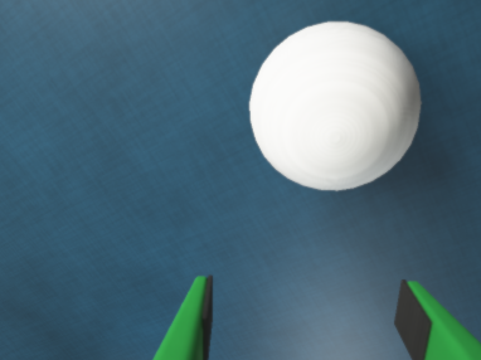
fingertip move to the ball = Right by 8 millimeters, up by 54 millimeters and forward by 14 millimeters
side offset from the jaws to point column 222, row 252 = Left by 29 millimeters
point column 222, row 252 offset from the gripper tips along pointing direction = 87 millimeters
